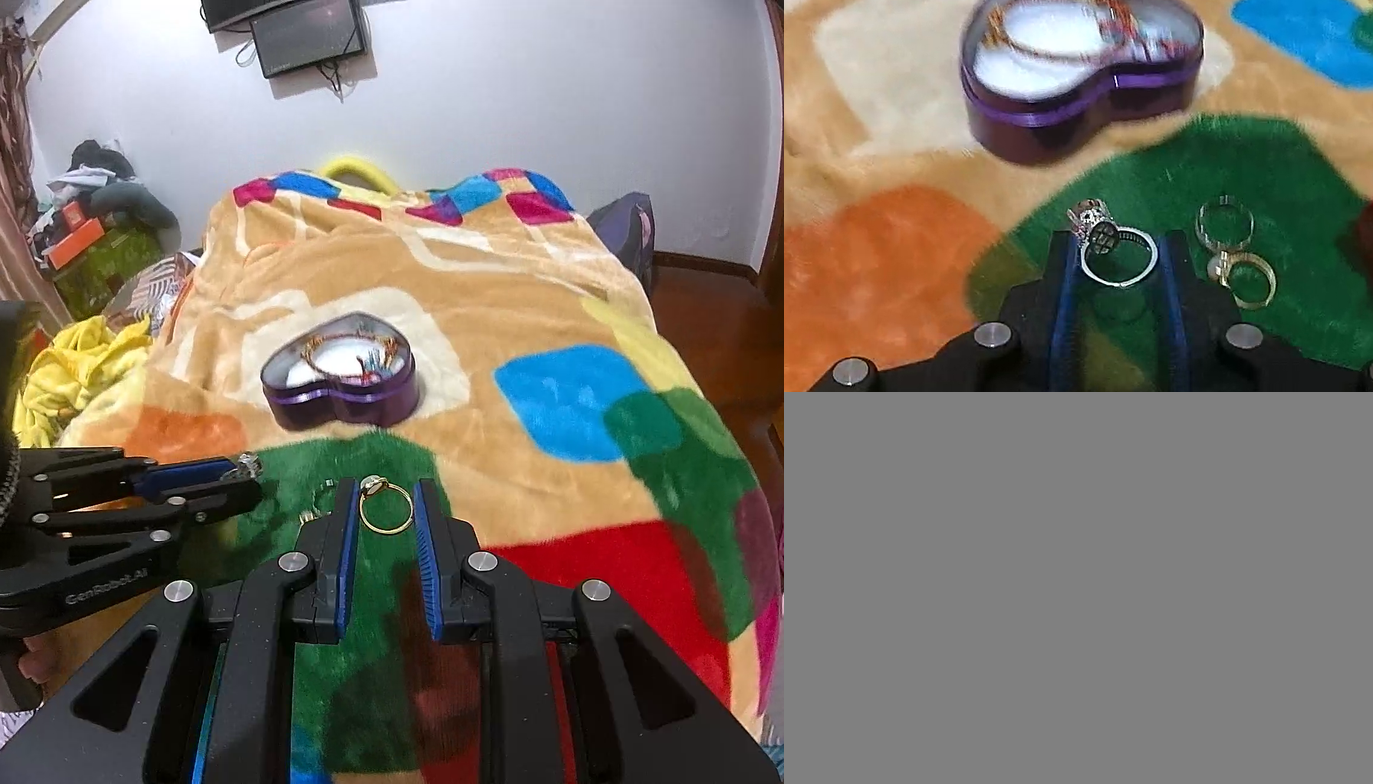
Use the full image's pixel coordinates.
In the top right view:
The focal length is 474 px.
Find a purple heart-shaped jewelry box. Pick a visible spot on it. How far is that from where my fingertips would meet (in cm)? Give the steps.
Where the fingertips would meet: at (1120, 251), depth: about 13.1 cm
Purple heart-shaped jewelry box: at (1082, 64), depth: about 18.3 cm
Ahead = object depth - fingertip depth = 18.3 - 13.1 = 5.2 cm
Right of the fingertips: about -1.5 cm
Down from the fingertips: about -6.0 cm
Total distance = sqrt(ahead^2 + right^2 + down^2) = sqrt(5.2^2 + (-1.5)^2 + (-6.0)^2) = 8.1 cm
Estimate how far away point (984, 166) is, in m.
0.174
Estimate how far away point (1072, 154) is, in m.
0.184
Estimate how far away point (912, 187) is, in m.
0.159
